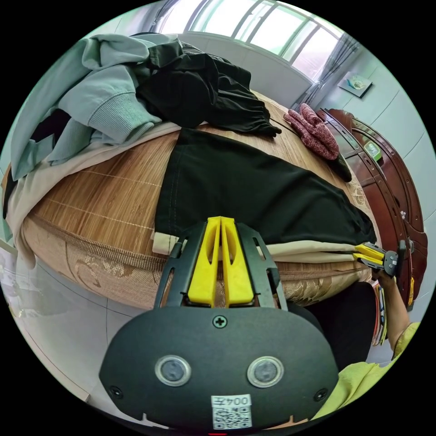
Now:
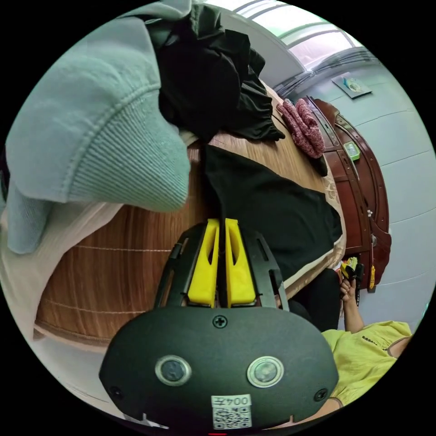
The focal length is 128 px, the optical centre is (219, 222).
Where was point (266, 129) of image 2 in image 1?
[258, 124]
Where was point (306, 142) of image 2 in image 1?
[317, 142]
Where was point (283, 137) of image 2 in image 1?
[279, 131]
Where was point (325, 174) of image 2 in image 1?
[350, 179]
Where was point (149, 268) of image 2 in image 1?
[113, 187]
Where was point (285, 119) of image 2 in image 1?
[293, 126]
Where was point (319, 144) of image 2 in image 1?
[330, 141]
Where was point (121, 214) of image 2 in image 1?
[114, 160]
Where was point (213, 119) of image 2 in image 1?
[191, 114]
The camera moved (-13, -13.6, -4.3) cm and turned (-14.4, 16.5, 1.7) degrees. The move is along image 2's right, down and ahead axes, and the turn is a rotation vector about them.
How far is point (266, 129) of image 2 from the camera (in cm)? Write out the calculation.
Same point in image 1: (258, 124)
Lens distortion: too large to triangulate
Depth by eye ~ 35.4 cm
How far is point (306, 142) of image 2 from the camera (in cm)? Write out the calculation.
Same point in image 1: (317, 142)
Lens distortion: too large to triangulate
Depth by eye ~ 58.0 cm
